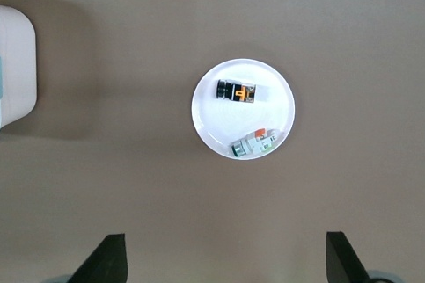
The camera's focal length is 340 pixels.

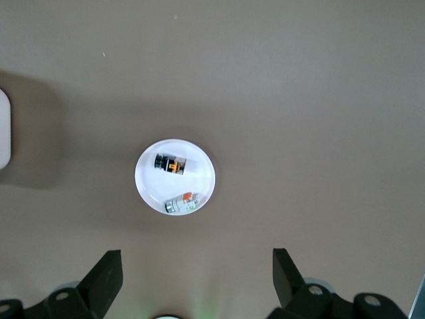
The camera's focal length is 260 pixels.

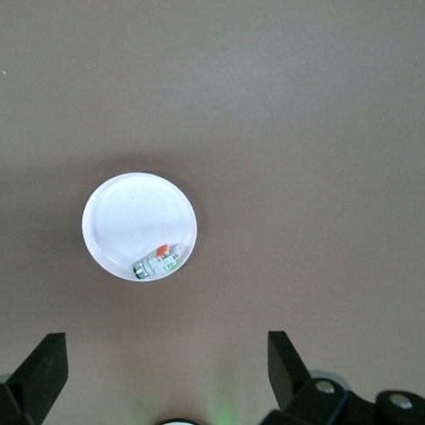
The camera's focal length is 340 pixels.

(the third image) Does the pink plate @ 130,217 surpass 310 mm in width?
Nope
